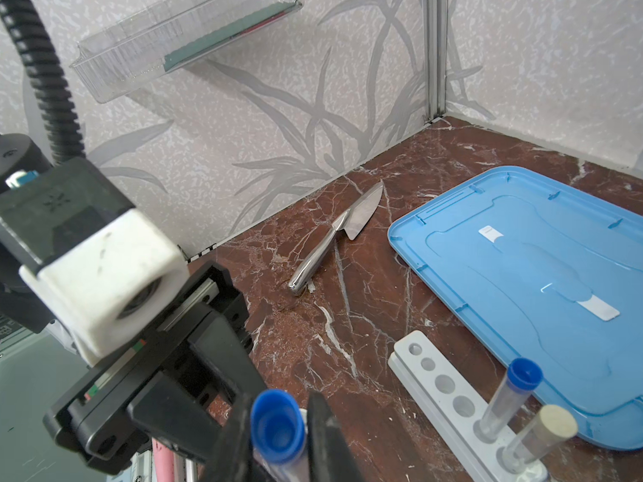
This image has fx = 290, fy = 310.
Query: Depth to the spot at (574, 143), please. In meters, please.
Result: 0.571 meters, roughly.
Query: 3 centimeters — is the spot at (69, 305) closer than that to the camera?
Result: Nope
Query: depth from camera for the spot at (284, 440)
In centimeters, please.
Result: The camera is 8.1 centimeters from the spot at (284, 440).
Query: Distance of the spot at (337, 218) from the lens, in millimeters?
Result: About 551 millimeters from the camera.
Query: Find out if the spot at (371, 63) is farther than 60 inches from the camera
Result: Nope
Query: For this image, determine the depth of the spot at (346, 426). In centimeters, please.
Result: Depth: 34.5 centimeters.
